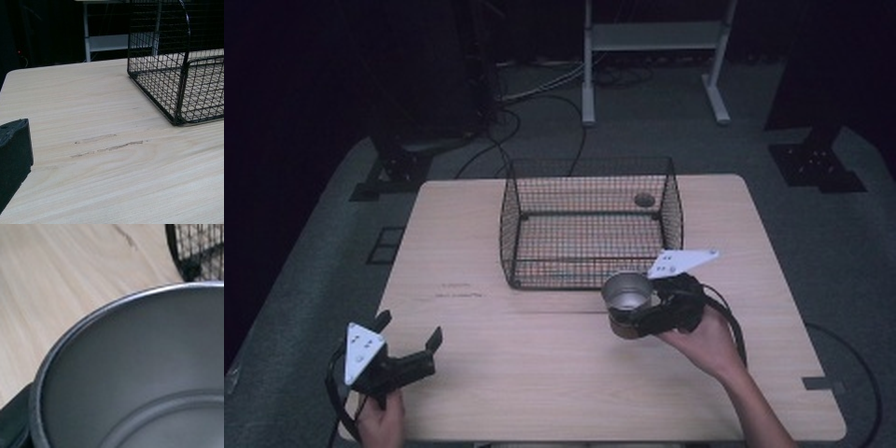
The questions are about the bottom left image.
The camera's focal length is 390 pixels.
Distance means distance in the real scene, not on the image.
> Length of the straight line joining point 146,251 and point 164,424?
28.3 centimeters
> Say the depth of point 41,244.
40.9 centimeters
> camera to point 146,251 distance pls
37.1 centimeters
> Tell me how far into the scene point 164,424 sits, measured from the camera.
10.8 centimeters
> Depth of point 134,381 from the viewer?
9.8 centimeters
